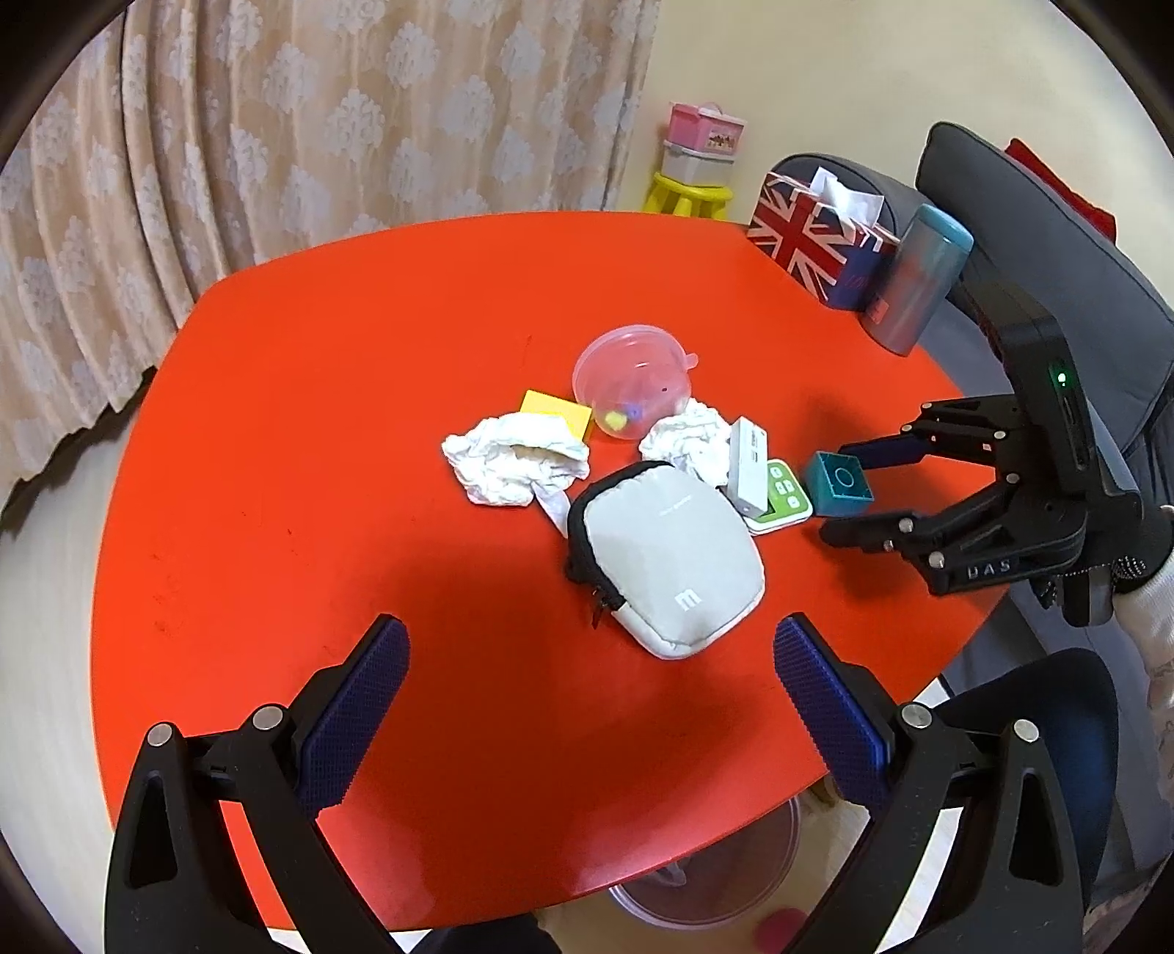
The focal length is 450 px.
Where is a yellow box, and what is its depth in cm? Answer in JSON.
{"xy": [536, 402], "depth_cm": 19.9}
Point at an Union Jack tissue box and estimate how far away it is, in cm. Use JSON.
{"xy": [837, 256], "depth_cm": 35.3}
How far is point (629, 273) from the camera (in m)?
0.356
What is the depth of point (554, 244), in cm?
37.2
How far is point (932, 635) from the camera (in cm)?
19.2
